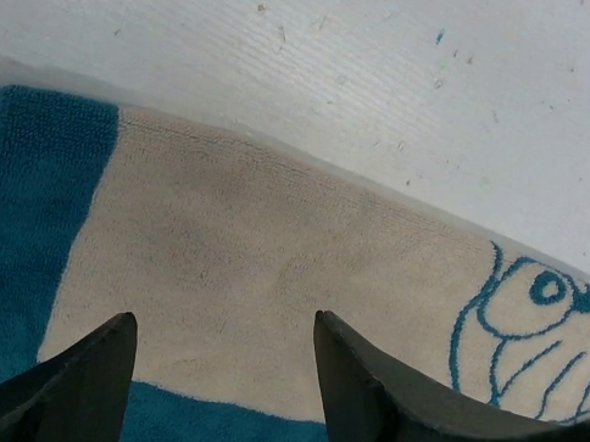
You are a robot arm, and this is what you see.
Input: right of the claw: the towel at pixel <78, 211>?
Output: Nope.
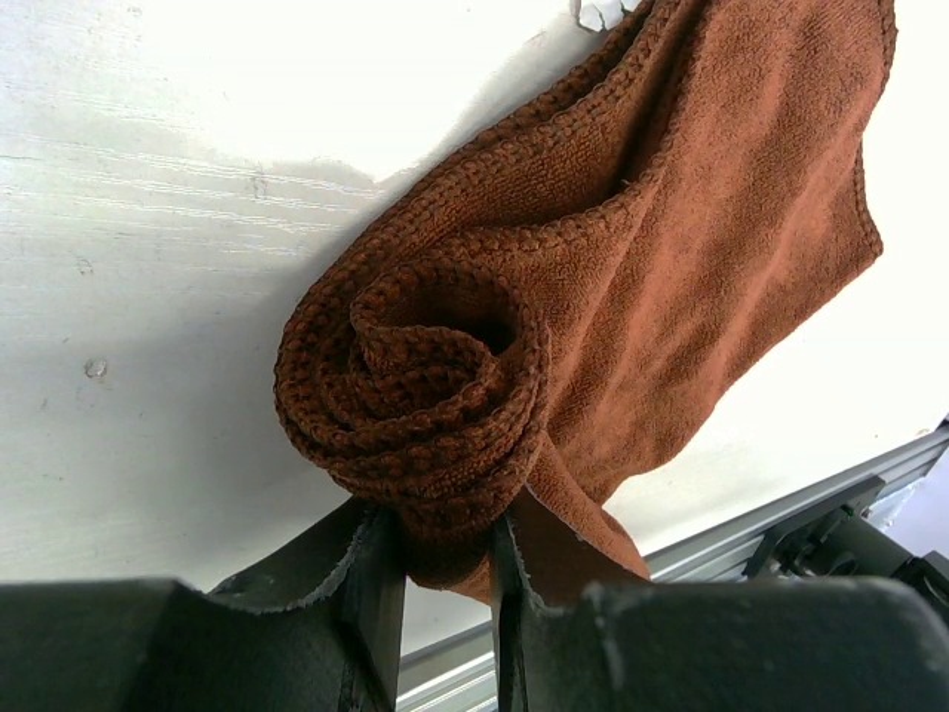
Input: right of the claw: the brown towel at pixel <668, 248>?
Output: Yep.
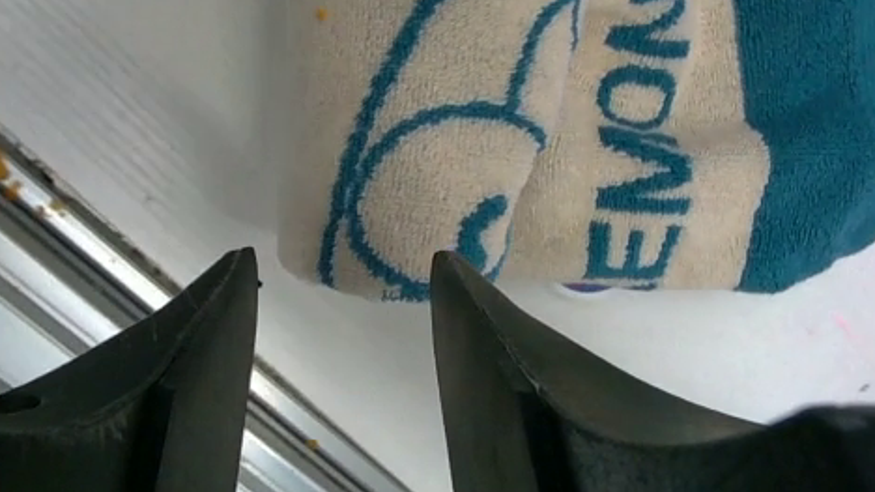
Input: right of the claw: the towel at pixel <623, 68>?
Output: Yep.
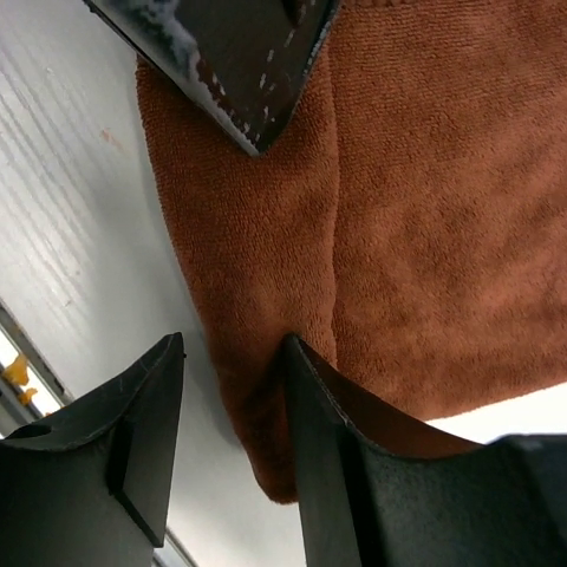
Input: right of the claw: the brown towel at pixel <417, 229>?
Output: Yep.
